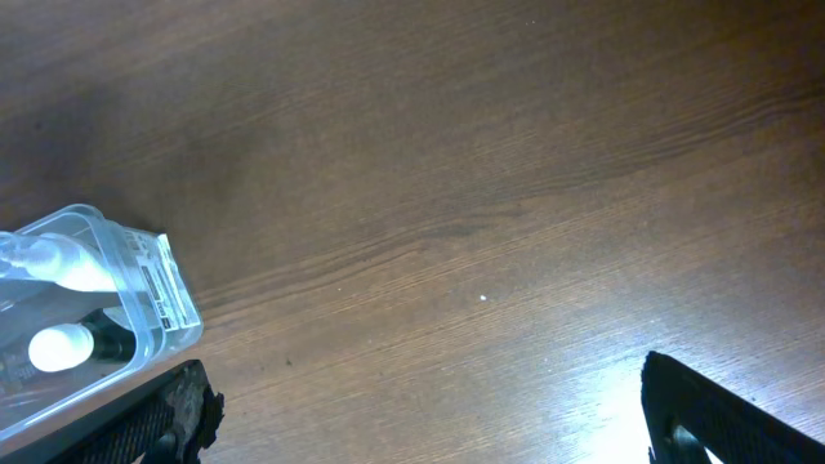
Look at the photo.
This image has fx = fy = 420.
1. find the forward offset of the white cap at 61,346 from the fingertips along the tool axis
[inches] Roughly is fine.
6 in
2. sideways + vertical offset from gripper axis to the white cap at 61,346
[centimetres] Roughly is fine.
24 cm left, then 12 cm down
